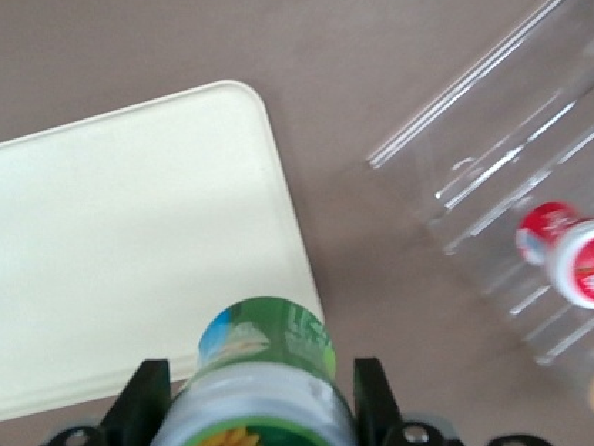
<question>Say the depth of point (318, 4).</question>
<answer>about 475 mm</answer>
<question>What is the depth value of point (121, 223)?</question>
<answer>about 528 mm</answer>
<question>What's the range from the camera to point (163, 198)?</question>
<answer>about 521 mm</answer>
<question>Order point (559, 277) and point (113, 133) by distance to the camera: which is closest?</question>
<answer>point (559, 277)</answer>
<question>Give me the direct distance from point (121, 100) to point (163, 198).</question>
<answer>about 99 mm</answer>
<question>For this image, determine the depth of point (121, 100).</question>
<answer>about 503 mm</answer>
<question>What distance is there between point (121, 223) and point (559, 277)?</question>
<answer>about 381 mm</answer>
